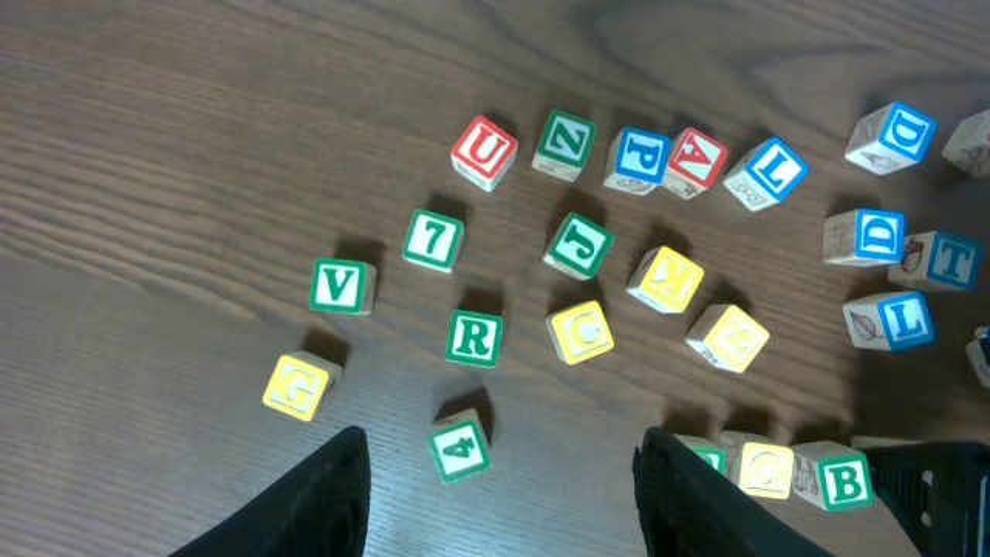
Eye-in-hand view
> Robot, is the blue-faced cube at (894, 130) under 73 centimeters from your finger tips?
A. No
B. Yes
B. Yes
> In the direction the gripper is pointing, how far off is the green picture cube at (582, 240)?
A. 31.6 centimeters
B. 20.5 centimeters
B. 20.5 centimeters
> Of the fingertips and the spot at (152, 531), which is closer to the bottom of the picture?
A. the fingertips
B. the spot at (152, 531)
B. the spot at (152, 531)
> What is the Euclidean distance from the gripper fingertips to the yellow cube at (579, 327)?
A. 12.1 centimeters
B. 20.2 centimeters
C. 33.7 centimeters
B. 20.2 centimeters
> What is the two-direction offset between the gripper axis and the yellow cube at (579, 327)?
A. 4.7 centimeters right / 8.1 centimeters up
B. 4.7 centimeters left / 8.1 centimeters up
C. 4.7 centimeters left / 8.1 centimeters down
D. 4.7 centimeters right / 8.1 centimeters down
D. 4.7 centimeters right / 8.1 centimeters down
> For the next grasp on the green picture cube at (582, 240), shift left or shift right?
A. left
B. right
B. right
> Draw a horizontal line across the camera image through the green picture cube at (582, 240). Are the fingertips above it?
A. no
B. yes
A. no
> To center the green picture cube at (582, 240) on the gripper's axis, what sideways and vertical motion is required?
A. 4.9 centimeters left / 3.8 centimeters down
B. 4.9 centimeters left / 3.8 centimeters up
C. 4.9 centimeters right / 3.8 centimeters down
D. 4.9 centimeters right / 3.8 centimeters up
C. 4.9 centimeters right / 3.8 centimeters down
